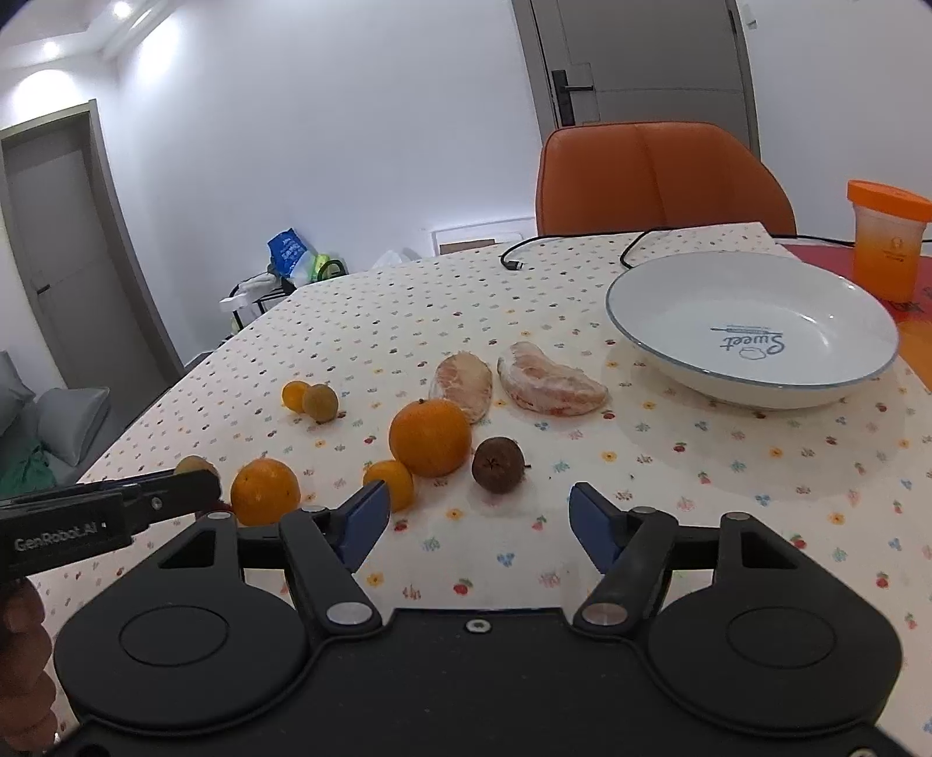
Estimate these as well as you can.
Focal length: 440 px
What distance separates the dark brown wrinkled round fruit at x=496, y=463 from the camera (mm)? Return JSON.
Answer: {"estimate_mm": 199}
Planning a pinch grasp on the dark brown wrinkled round fruit at x=496, y=463: how wide is it (mm)? Return JSON.
Answer: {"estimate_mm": 25}
Find the depth of the white plate. (in mm) Return JSON.
Answer: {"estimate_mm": 271}
What is the direct line distance between the white plate at x=755, y=329 and the dark brown wrinkled round fruit at x=496, y=463 (mm)? Return JSON.
Answer: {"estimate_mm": 222}
